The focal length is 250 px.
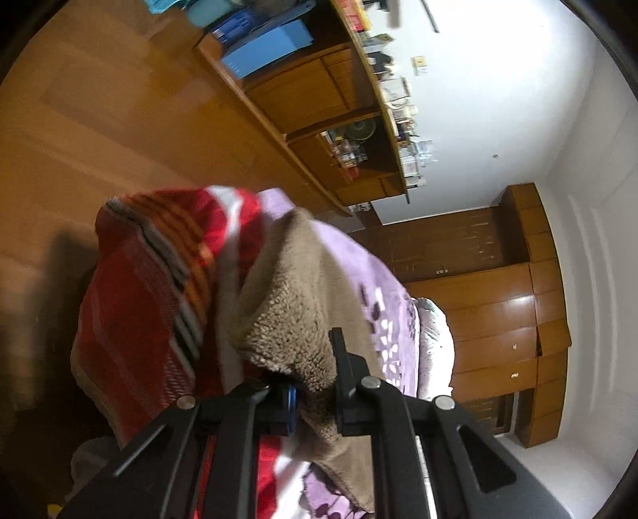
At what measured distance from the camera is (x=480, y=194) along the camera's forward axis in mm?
2599

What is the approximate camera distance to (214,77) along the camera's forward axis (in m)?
0.71

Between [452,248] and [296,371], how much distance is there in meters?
3.60

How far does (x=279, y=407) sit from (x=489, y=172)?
3.12 metres

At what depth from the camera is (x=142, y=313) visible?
3.91 inches

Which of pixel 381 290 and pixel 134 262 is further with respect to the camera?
pixel 381 290

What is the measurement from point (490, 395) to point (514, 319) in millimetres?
920

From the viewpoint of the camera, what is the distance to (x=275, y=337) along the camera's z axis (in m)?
0.08

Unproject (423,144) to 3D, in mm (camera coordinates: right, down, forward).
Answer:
(968, -1131, 1790)

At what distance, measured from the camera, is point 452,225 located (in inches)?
123.53

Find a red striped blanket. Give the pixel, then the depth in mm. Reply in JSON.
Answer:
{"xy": [152, 304], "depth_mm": 101}

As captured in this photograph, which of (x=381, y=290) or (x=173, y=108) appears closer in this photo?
(x=381, y=290)

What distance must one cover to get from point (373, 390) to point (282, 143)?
1280mm

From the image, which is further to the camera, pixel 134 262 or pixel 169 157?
pixel 169 157

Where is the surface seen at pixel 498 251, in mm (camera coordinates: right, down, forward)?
(2633, -306, 2757)

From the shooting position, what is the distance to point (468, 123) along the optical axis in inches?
58.53

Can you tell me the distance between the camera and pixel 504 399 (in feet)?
7.97

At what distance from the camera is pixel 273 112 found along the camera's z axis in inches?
38.71
